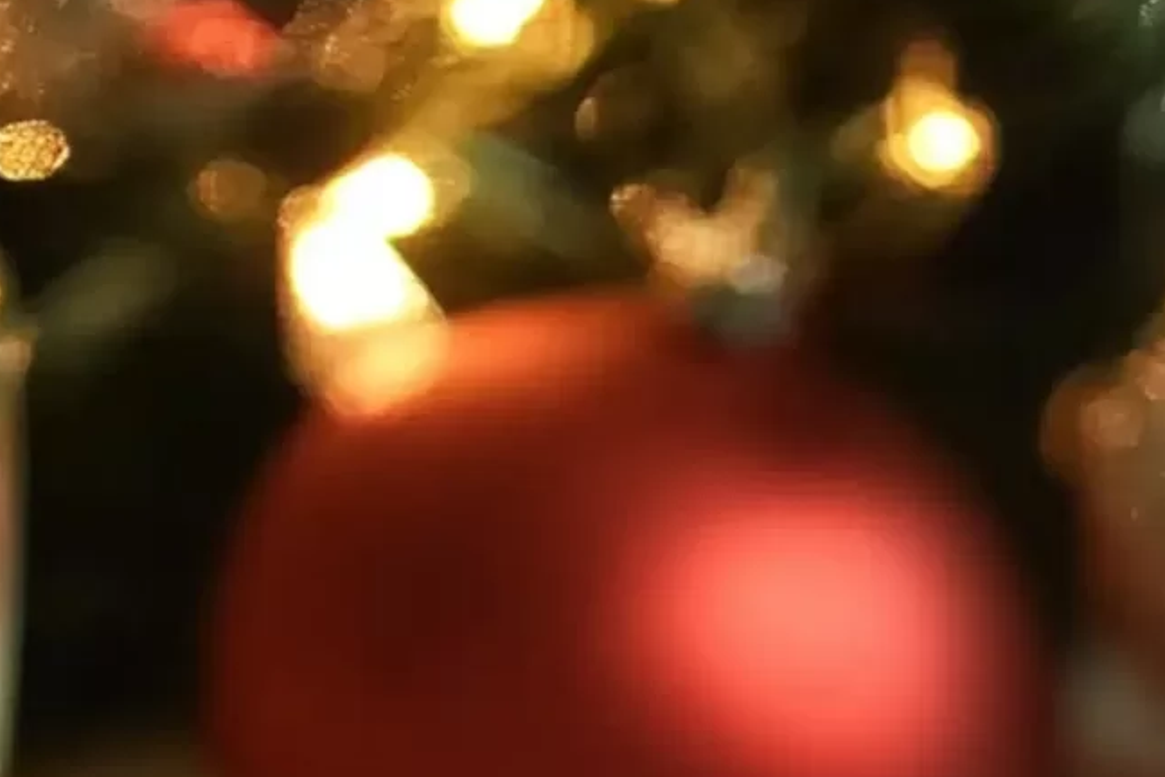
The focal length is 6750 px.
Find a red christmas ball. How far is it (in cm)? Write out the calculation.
Position in the image: (635, 598)
Edge pixels: (240, 526), (1049, 682)
Span in pixels = √((1049 - 240)² + (682 - 526)²) = 824 px
Real span ≈ 6.5 cm
Distance = focal length · real span / span in pixels = 6750 · 6.5 / 824 = 53.2 cm
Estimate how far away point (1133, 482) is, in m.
0.513
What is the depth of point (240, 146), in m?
0.565
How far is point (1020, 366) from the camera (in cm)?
55.8
